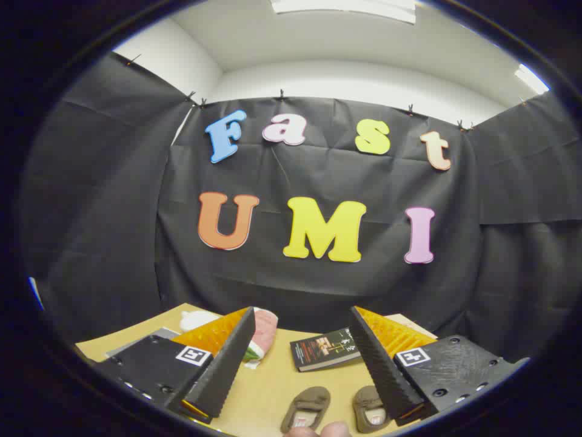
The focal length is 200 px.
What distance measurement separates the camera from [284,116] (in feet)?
3.200

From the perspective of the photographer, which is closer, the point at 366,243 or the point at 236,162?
the point at 366,243

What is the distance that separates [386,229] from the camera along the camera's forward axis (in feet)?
2.680

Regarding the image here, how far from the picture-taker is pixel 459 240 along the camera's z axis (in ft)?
2.414

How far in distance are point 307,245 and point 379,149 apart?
662 millimetres

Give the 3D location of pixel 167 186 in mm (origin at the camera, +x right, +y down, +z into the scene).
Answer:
(-755, -220, 990)

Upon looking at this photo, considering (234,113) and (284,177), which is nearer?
(284,177)

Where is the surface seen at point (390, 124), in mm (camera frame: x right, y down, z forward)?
(556, -632, 890)

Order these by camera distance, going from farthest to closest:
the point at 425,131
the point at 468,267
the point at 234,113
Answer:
the point at 234,113 → the point at 425,131 → the point at 468,267

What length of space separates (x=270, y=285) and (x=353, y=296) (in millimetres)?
383

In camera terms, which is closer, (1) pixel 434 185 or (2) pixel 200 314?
(2) pixel 200 314

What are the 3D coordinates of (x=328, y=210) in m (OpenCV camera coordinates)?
(0.166, -0.042, 0.866)

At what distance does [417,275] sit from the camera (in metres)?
0.759

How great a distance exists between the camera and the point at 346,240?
0.835 m

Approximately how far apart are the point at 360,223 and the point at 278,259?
413 millimetres

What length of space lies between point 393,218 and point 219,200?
860mm

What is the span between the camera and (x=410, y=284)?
0.758m

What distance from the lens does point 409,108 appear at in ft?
2.921

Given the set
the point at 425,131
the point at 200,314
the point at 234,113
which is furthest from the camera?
the point at 234,113

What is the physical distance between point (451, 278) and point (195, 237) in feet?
4.531

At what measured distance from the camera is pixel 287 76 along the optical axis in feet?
3.546

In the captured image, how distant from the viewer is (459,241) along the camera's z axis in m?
0.736

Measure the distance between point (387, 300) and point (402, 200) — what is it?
1.819 feet
